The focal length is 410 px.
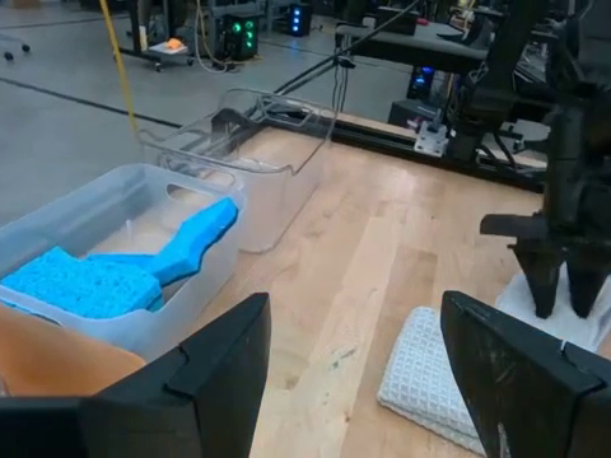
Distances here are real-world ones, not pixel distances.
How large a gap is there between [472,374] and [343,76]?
4.304 ft

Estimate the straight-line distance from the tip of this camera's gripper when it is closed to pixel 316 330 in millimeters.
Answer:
274

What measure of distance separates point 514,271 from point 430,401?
0.260 metres

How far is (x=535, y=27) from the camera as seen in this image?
58.2cm

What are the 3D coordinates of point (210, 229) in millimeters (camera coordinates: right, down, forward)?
(-84, 1, 367)

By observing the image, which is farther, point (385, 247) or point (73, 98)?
point (73, 98)

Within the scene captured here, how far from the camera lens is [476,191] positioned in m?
0.669

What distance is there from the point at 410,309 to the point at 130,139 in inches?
109.53

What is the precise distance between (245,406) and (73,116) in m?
3.468

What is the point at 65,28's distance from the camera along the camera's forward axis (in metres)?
4.991

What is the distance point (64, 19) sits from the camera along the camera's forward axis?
5.290 meters

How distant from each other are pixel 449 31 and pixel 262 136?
74.7 cm

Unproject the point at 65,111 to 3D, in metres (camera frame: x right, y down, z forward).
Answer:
(-1.775, -0.871, 3.078)

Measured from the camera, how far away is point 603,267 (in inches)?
15.09

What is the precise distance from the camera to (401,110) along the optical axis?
345.0 centimetres

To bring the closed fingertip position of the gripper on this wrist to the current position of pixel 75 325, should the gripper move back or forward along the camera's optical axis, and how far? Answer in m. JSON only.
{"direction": "forward", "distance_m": 0.144}

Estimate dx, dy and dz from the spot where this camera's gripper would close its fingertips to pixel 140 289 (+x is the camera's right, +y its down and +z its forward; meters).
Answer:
(-0.132, 0.024, 0.192)

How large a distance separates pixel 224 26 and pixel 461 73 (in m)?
4.540

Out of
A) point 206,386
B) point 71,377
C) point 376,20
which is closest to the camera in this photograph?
point 206,386

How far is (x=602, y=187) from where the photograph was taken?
0.365 meters

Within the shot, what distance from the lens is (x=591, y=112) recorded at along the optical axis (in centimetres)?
34.3

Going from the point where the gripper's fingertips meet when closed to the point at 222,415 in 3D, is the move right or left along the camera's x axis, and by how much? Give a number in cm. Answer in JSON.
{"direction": "left", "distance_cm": 2.7}

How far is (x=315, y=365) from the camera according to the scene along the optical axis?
13.37 inches

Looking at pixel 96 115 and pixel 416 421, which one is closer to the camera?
pixel 416 421

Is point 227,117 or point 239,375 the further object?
point 227,117

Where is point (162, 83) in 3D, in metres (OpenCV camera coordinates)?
(-1.344, -1.370, 3.904)

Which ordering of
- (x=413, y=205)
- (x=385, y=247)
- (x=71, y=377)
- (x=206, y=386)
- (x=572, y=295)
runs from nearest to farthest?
(x=206, y=386) < (x=71, y=377) < (x=572, y=295) < (x=385, y=247) < (x=413, y=205)
